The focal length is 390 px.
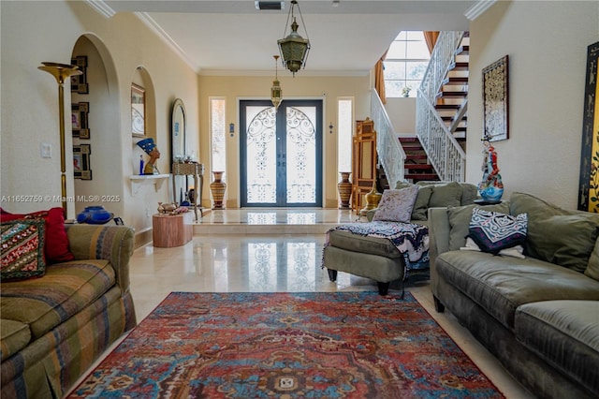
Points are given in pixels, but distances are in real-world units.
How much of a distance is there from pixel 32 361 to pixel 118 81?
3.72 meters

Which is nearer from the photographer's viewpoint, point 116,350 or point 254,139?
point 116,350

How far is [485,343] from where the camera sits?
2148mm

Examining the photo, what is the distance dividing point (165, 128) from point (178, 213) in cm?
158

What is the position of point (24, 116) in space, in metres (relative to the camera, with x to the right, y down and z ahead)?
(-2.14, -0.64, 3.04)

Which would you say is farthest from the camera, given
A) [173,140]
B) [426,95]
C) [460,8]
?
[426,95]

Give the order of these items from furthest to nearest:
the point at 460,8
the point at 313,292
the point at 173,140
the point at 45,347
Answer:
the point at 173,140, the point at 460,8, the point at 313,292, the point at 45,347

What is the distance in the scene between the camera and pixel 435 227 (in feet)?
9.80

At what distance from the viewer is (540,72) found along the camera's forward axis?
3.26 m

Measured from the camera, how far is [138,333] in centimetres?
254

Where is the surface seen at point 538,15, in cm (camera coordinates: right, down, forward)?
(201, -154, 328)

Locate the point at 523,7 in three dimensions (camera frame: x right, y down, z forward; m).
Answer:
(2.01, -1.72, 3.51)

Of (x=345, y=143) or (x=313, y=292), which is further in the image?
(x=345, y=143)

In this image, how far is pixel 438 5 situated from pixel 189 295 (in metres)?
3.78

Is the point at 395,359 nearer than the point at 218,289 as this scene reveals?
Yes

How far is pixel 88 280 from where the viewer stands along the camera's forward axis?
2.17 metres

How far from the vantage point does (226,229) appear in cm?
632

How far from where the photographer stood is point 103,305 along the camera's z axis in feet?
7.45

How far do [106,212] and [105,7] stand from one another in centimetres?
223

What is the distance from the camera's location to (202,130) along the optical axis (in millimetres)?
8625

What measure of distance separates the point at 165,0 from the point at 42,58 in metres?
1.37

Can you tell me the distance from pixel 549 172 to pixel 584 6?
1214 mm

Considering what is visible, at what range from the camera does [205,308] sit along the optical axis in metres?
2.99
